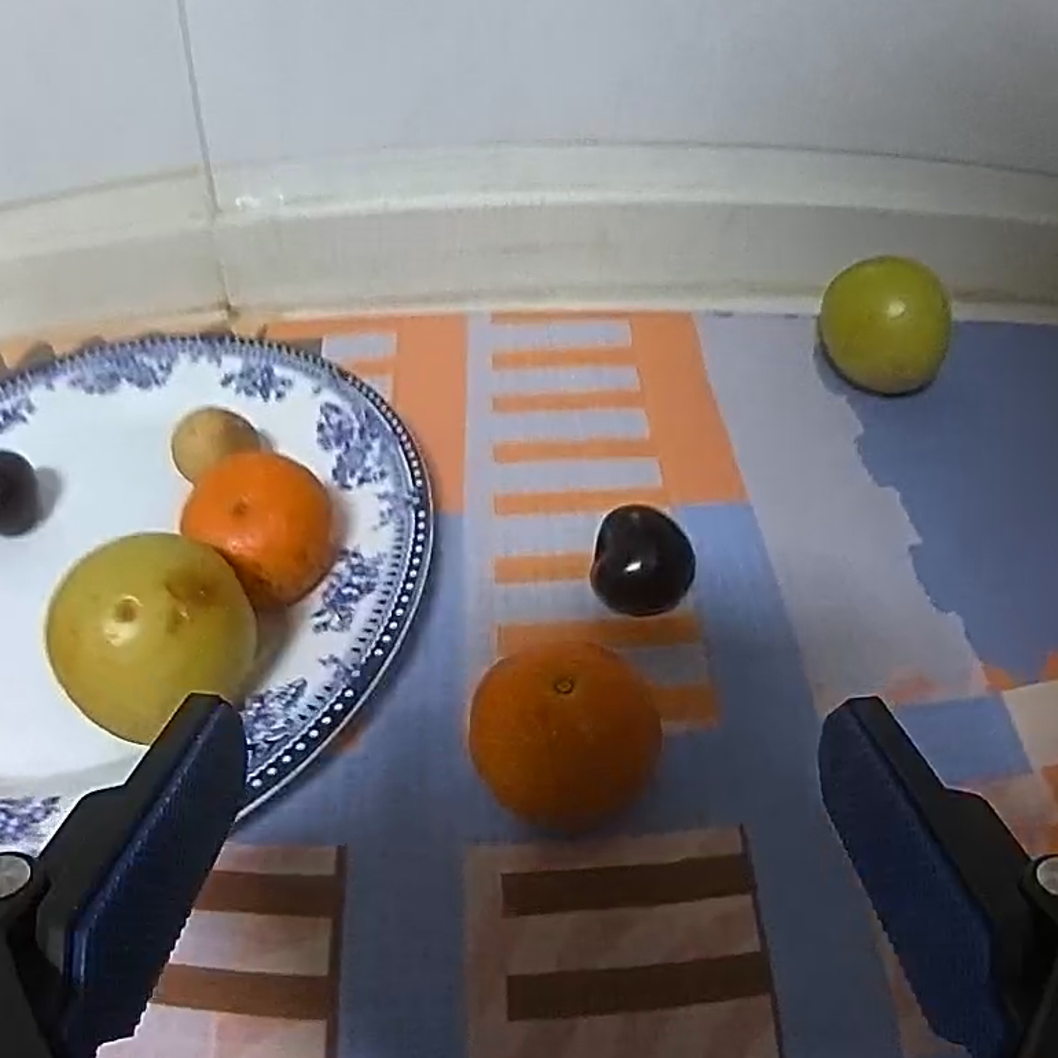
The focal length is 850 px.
Would the claim 'the green apple at (885, 322) sits to the left of the yellow-green apple at (151, 631) from the camera's view' be accurate? Answer in JSON. -> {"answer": "no"}
If a sideways scanning beam hits the yellow-green apple at (151, 631) after the dark plum, is it travelling toward the right or left? Answer in JSON. -> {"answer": "left"}
Scanning sideways across the image, starting from which edge, left or right, would the green apple at (885, 322) turn up later? Answer in JSON. -> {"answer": "left"}
Viewed upside down, would the green apple at (885, 322) look higher in the photo than the yellow-green apple at (151, 631)? Answer in JSON. -> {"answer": "no"}
If one sentence says the blue-and-white plate at (349, 646) is not left of centre and another says the blue-and-white plate at (349, 646) is not right of centre, which sentence is correct, the second or the first? Answer in JSON. -> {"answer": "the second"}
